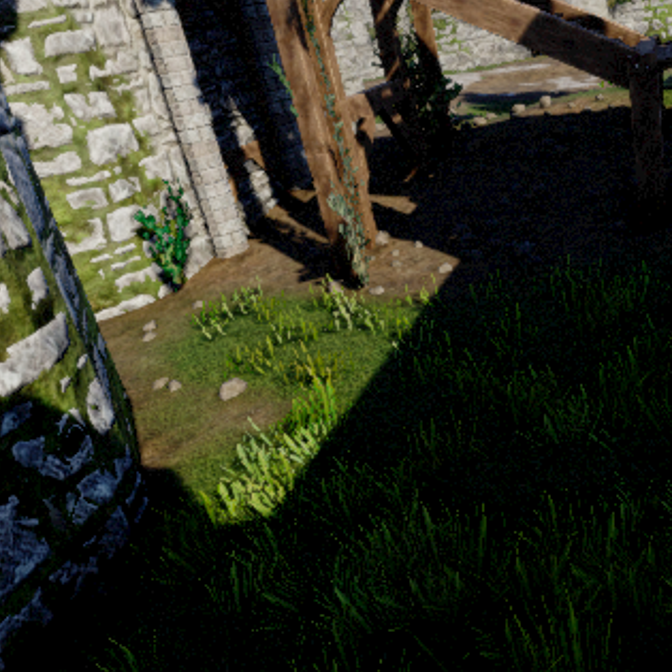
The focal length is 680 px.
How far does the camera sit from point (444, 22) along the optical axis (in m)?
34.7

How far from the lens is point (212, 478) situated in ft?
22.3

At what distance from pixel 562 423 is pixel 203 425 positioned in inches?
153

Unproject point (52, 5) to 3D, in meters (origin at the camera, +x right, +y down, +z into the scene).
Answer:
(-4.06, -4.92, 10.68)

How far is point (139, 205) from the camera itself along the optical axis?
1208 cm

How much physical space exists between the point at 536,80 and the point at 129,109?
68.2ft

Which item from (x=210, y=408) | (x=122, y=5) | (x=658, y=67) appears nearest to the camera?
(x=210, y=408)

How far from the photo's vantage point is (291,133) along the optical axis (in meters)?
15.1

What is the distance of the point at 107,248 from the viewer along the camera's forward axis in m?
11.9

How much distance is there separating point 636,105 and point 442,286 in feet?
12.6

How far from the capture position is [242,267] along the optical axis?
12.9 metres

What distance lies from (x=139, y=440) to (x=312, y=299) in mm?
3643

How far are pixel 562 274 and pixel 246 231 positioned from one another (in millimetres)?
7123

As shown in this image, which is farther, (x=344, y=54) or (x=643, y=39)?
(x=344, y=54)

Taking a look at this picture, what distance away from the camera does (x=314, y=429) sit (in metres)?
7.02

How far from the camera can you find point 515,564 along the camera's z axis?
4.71 metres

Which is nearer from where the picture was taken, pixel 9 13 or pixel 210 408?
pixel 210 408

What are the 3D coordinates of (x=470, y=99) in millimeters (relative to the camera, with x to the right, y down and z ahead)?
(5062, -8844, 24355)

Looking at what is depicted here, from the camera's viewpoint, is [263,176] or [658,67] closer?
[658,67]

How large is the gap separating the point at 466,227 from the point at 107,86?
619cm

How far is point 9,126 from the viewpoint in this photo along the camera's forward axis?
6.74 m

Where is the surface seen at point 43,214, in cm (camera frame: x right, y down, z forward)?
(-263, -117, 689)

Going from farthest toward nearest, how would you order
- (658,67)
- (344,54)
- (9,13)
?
1. (344,54)
2. (9,13)
3. (658,67)
